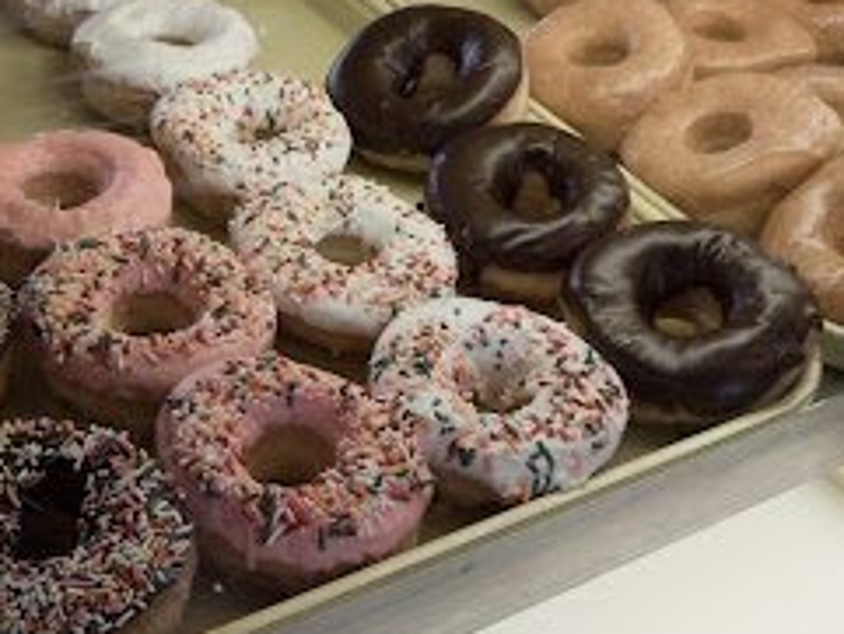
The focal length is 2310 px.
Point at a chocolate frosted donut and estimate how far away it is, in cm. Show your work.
Location: (709, 313)
Endpoints: (569, 274), (807, 359)
Size in the image = √((807 - 569)² + (359 - 274)²) = 253 px
True size ≈ 8.4 cm
Distance from the camera = focal length · true size / size in the image = 2310 · 8.4 / 253 = 76.7 cm
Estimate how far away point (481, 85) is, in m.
0.87
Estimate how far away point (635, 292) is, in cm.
78.1
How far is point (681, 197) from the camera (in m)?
0.86
